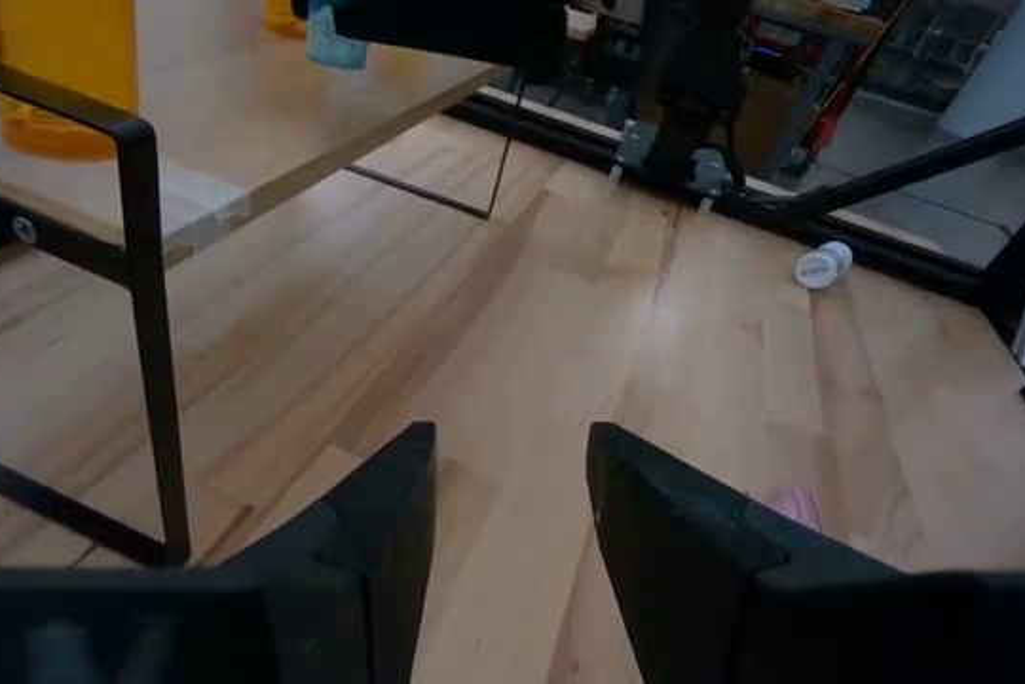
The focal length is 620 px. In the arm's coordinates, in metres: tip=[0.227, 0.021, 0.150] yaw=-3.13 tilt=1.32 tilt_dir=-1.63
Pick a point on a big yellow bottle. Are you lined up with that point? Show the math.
Big yellow bottle: pixel (63, 38)
Going straight down, the gripper lands: below the image
Gap right in the image ≈ -0.131 m
Gap up in the image ≈ 0.110 m
Image right, in the arm's axes = (cos(yaw), sin(yaw)) = (cos(-3.13), sin(-3.13)) = (-1.000, -0.012)
Image up, in the arm's axes = (-sin(yaw), cos(yaw)) = (0.012, -1.000)
Move = gap right × image right + gap up × image up = -0.131 × (-1.000, -0.012) + 0.110 × (0.012, -1.000) = (0.132, -0.108) m
Target = tip + move = (0.227, 0.021) + (0.132, -0.108) = (0.359, -0.087) m
Length of the move = √(0.132² + (-0.108)²) = 0.171 m
Lined up (within 0.02 m)? 0.171 ≥ 0.02, so no
